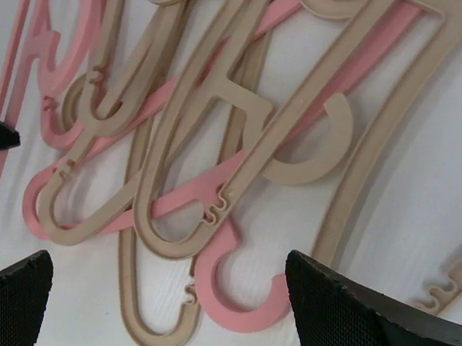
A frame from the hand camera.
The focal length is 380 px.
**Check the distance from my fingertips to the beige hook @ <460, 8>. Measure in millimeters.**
246 mm

